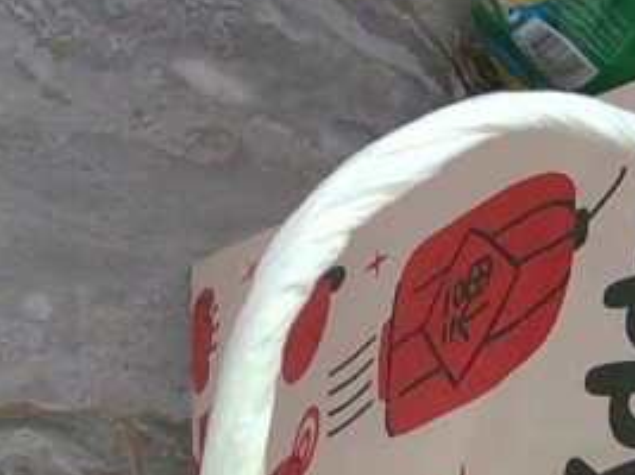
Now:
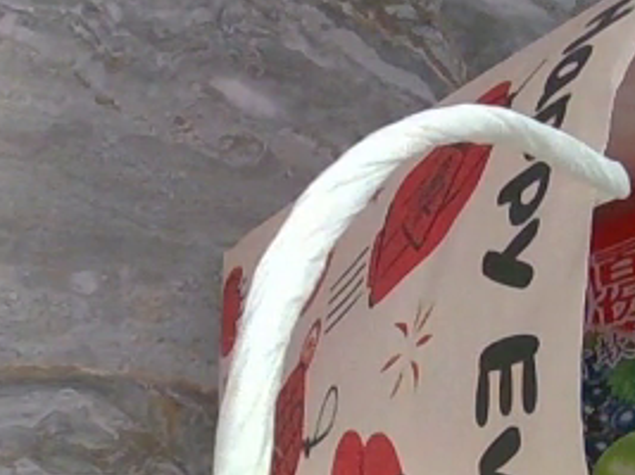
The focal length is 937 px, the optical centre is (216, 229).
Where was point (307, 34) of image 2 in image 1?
[281, 4]
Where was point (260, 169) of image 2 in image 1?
[230, 165]
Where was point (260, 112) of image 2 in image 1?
[229, 99]
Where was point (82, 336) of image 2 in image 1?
[37, 368]
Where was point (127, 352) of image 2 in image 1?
[88, 383]
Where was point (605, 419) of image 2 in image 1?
out of view
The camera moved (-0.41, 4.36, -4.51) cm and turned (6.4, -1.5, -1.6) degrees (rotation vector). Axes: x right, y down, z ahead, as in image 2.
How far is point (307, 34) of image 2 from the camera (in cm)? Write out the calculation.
In image 1: (281, 4)
Lens distortion: small
With the camera's turn undone = (281, 4) rotated by (-6.4, 1.5, 1.6) degrees = (309, 114)
Parallax in y = 114 - 34 = 80 px
Pixels from centre = 114 - 229 = -115 px
Depth = (focal length * move down - pixels from centre * move ahead) / parallax = (937 * 4.36 - (-115) * (-4.51)) / 80 = (4085.32 - 518.65) / 80 = 3566.67 / 80 = 44.6 cm
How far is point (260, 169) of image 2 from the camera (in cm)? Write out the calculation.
In image 1: (230, 165)
Lens distortion: small
With the camera's turn undone = (230, 165) rotated by (-6.4, 1.5, 1.6) degrees = (255, 271)
Parallax in y = 271 - 169 = 102 px
Pixels from centre = 271 - 229 = 42 px
Depth = (focal length * move down - pixels from centre * move ahead) / parallax = (937 * 4.36 - 42 * (-4.51)) / 102 = (4085.32 - (-189.42)) / 102 = 4274.74 / 102 = 41.9 cm
